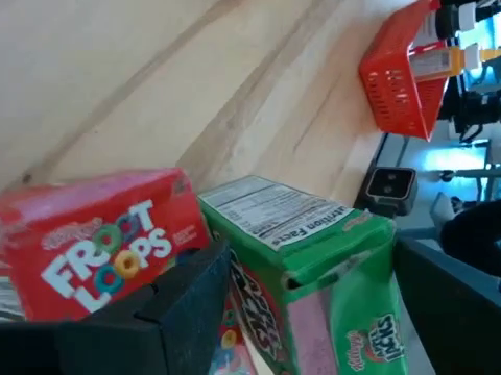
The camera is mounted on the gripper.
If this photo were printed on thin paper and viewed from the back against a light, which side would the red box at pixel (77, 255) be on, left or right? right
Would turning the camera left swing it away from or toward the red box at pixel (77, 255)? toward
